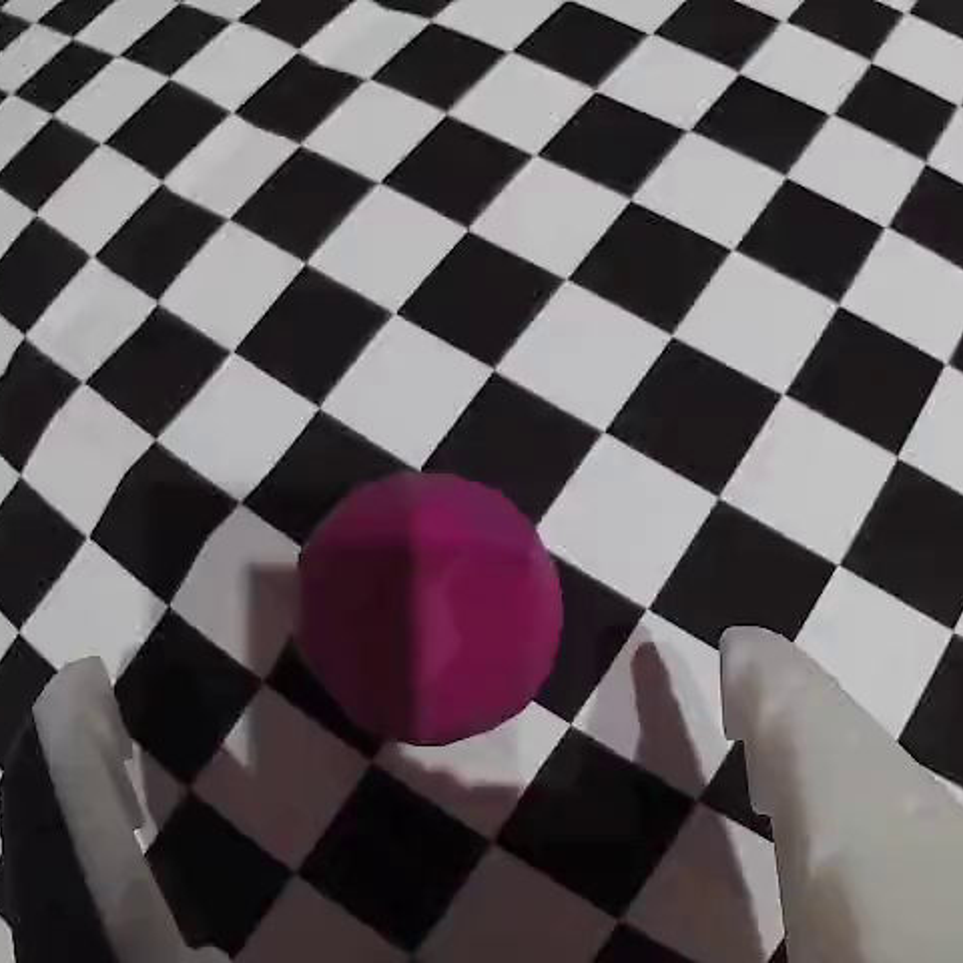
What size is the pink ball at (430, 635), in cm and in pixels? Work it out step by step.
Actual span ≈ 3.3 cm
Edge pixels: (430, 474), (430, 743)
Span in the image = 743 - 474 = 269 px
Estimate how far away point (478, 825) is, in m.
0.14
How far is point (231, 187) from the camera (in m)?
0.19
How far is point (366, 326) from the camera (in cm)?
17.5
